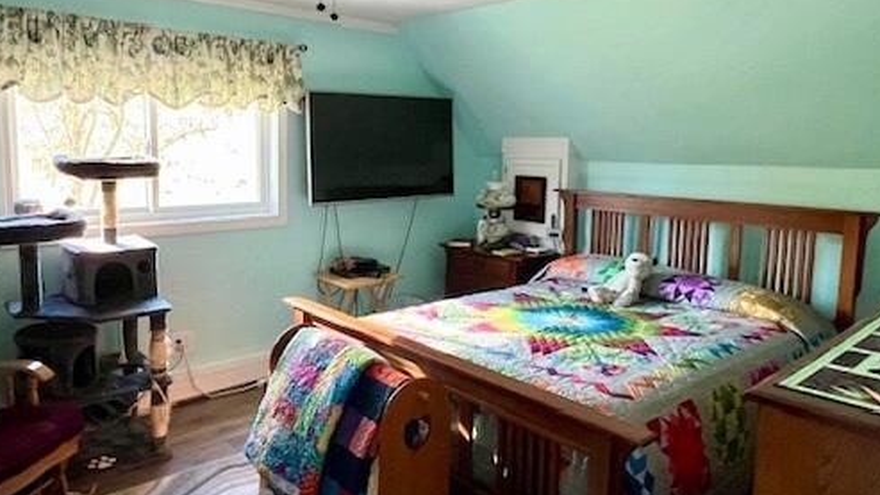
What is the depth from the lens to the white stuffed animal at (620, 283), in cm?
339.6
